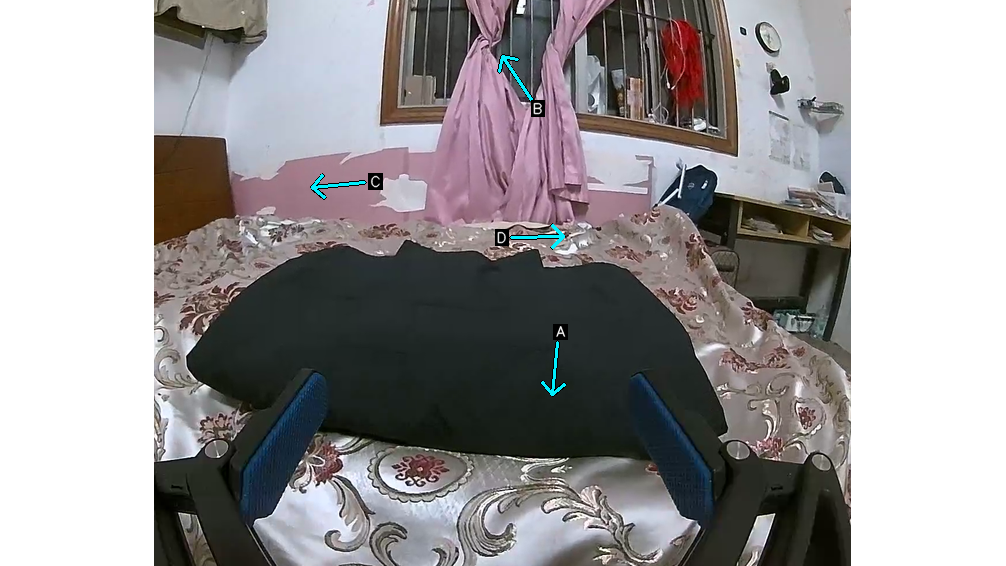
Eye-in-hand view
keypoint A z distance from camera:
1.0 ft
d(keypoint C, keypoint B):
3.6 ft
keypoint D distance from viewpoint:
4.6 ft
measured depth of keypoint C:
5.0 ft
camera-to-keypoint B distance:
4.7 ft
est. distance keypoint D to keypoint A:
3.8 ft
